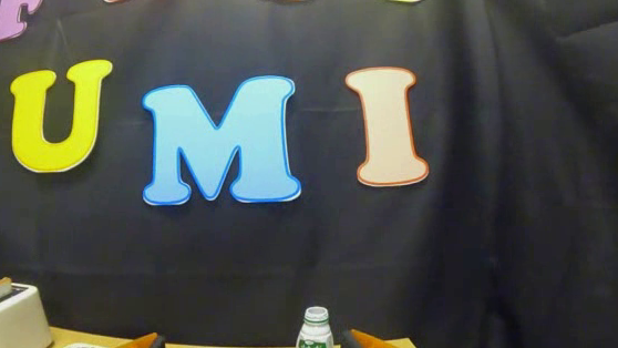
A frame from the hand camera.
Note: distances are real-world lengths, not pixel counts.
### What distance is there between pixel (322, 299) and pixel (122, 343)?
18.3 inches

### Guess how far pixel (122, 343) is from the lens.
25.4 inches

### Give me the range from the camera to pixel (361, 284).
29.2 inches

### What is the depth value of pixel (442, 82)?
31.4 inches

